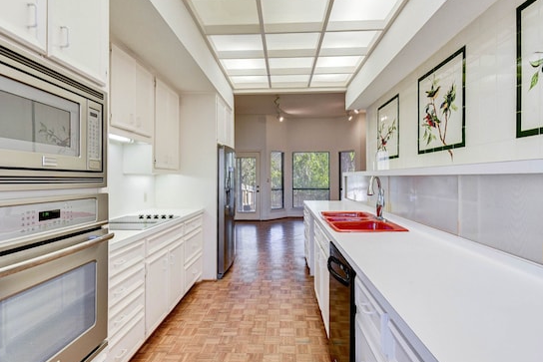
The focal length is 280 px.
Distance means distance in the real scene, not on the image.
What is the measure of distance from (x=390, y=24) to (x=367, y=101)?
4.99ft

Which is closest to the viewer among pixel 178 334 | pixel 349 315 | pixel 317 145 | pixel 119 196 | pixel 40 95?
pixel 40 95

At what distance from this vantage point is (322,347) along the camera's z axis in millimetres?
2104

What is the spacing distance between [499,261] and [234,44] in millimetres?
2885

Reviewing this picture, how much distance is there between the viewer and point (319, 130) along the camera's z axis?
8628 millimetres

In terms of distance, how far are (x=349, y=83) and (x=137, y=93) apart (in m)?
2.95

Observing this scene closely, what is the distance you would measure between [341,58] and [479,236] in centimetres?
260

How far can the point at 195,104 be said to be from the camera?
354 cm

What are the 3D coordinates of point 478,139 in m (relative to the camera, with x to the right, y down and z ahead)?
(1.36, -0.27, 1.87)

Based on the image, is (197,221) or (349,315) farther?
(197,221)

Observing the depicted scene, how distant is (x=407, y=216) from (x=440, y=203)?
522 mm

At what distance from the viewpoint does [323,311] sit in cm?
222

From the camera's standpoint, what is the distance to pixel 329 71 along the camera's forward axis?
3772 mm

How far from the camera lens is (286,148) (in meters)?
8.68

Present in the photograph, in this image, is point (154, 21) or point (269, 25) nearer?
point (154, 21)

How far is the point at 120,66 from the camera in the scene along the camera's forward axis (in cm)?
217

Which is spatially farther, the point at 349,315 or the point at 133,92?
the point at 133,92

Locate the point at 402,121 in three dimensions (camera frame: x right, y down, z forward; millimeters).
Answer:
(1424, -647, 3090)

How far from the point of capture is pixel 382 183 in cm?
301

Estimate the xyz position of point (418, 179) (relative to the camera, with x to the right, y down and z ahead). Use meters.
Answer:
(1.13, -0.01, 2.17)

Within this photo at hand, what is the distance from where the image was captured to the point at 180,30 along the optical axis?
84.9 inches

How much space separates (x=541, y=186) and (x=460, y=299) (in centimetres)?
66

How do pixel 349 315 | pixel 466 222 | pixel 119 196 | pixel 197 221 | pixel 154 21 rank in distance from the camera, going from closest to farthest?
1. pixel 349 315
2. pixel 466 222
3. pixel 154 21
4. pixel 119 196
5. pixel 197 221
